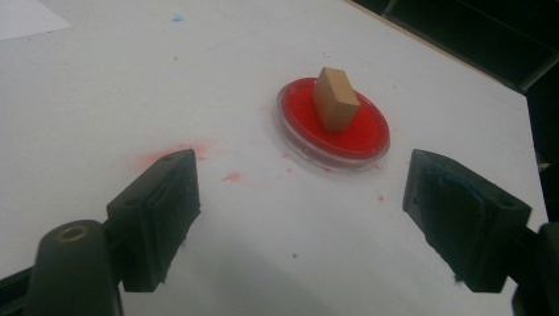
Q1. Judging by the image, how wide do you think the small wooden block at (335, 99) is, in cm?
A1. About 2.5 centimetres.

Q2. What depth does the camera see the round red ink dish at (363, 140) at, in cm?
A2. Looks like 17.8 centimetres.

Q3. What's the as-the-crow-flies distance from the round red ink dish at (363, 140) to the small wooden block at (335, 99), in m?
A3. roughly 0.035 metres

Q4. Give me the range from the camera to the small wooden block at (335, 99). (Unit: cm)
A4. Approximately 16.0 centimetres.

